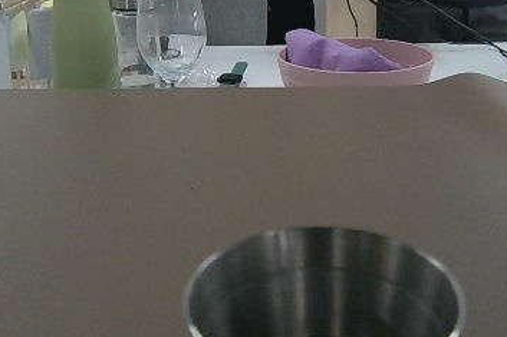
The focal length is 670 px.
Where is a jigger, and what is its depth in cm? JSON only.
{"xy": [325, 329], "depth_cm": 15.2}
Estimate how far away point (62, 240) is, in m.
0.370
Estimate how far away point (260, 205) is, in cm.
41.0
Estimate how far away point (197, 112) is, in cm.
58.9
